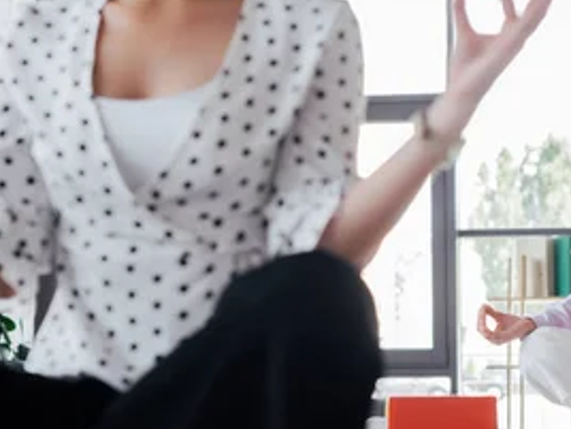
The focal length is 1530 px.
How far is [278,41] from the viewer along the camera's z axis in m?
1.60

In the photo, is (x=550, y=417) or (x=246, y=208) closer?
(x=246, y=208)

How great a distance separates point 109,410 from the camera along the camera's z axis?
136 cm

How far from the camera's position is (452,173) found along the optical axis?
6.99 meters

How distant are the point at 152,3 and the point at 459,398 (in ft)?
7.45

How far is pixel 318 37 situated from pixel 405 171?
0.20 metres

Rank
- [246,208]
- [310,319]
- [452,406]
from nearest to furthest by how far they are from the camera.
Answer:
[310,319] → [246,208] → [452,406]

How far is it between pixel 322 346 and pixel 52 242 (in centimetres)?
47

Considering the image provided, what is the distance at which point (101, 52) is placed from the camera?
5.41 ft

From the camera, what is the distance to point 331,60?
5.24 feet

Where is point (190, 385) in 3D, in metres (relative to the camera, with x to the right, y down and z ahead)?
(-0.08, 0.15, 1.33)

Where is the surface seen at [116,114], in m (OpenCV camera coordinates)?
(-0.17, -0.10, 1.58)

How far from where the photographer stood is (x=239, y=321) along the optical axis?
1.33m

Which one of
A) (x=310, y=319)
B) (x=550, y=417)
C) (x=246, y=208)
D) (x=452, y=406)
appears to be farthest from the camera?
(x=550, y=417)

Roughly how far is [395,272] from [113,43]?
17.8 feet

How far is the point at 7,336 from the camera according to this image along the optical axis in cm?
652

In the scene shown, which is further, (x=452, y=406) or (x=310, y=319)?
(x=452, y=406)

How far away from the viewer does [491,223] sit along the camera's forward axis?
6944 millimetres

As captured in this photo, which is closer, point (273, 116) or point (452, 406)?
point (273, 116)

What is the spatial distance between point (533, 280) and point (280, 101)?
5.44 m

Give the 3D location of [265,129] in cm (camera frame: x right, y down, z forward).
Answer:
(-2, -9, 156)

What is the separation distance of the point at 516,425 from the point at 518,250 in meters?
0.79

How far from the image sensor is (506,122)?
694cm
